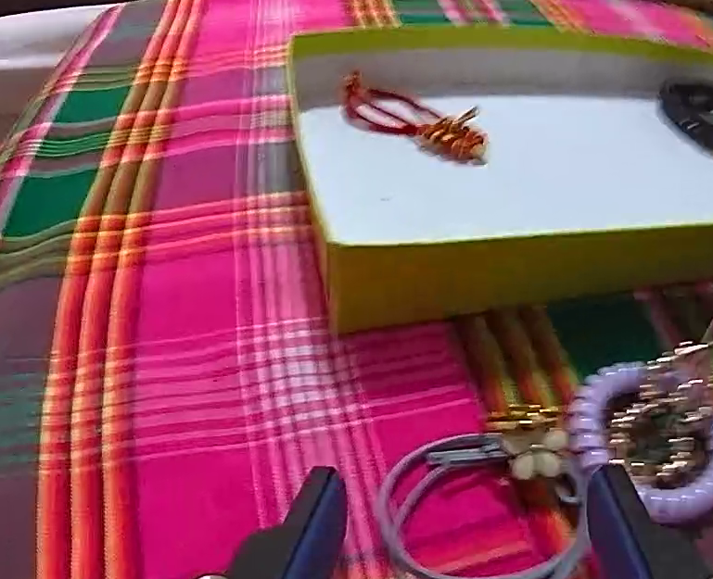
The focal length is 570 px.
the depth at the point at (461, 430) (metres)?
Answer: 0.147 m
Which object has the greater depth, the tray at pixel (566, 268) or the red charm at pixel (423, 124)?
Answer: the red charm
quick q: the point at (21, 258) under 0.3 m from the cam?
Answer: yes
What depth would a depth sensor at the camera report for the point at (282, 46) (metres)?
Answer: 0.306 m
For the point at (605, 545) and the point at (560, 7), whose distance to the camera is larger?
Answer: the point at (560, 7)
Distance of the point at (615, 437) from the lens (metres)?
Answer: 0.139 m
